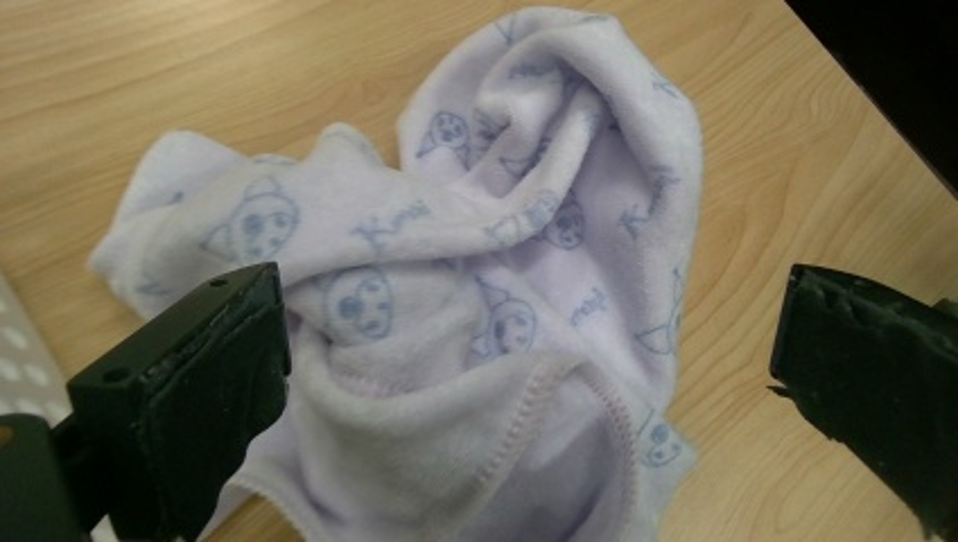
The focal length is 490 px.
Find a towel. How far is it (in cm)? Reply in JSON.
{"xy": [475, 283], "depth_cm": 14.7}
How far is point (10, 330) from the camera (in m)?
0.178
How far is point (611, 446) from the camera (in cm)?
14.0
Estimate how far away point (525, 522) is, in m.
0.139
